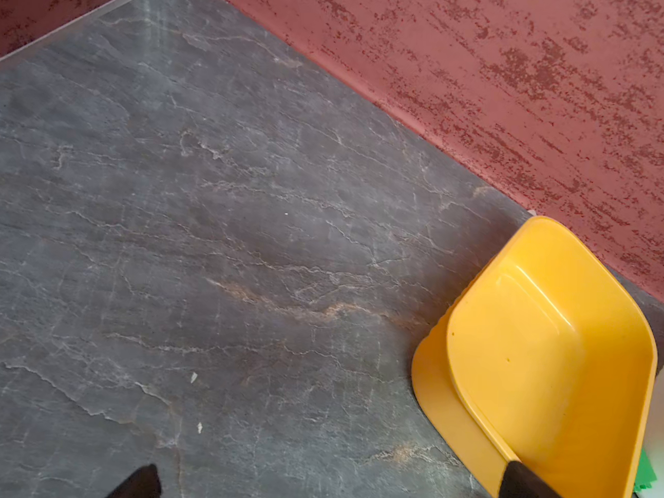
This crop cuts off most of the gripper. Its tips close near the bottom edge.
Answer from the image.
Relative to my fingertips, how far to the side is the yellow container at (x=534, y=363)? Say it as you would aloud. twenty centimetres right
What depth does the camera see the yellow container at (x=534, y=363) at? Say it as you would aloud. thirty-four centimetres
